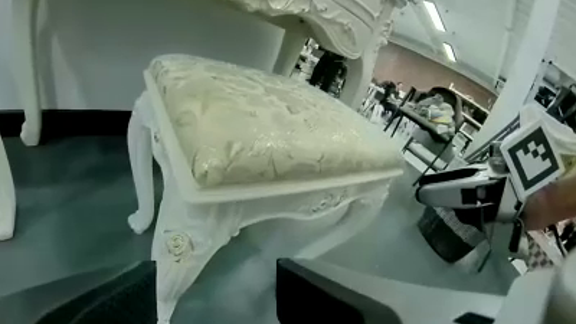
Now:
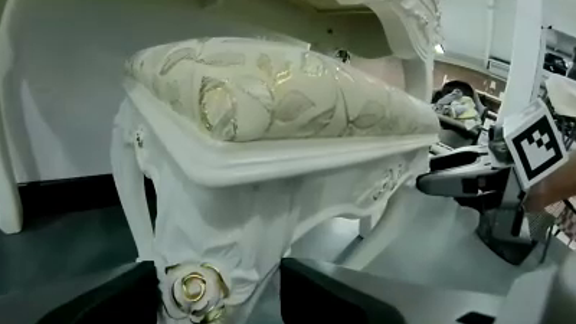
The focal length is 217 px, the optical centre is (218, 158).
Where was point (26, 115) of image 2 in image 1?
[54, 60]
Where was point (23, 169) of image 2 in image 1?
[46, 99]
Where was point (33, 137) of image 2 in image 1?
[57, 77]
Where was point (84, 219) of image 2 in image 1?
[86, 142]
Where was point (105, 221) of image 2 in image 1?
[102, 144]
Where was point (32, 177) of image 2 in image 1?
[51, 106]
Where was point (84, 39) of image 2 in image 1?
[102, 10]
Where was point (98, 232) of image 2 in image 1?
[96, 152]
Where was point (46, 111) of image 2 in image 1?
[69, 59]
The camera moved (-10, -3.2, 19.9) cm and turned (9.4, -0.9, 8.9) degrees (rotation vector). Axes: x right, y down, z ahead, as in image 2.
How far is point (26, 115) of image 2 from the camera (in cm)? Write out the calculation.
Match in image 1: (54, 60)
Lens distortion: too large to triangulate
Estimated depth ≈ 40.4 cm
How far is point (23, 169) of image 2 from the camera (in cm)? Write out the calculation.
Match in image 1: (46, 99)
Lens distortion: too large to triangulate
Estimated depth ≈ 44.1 cm
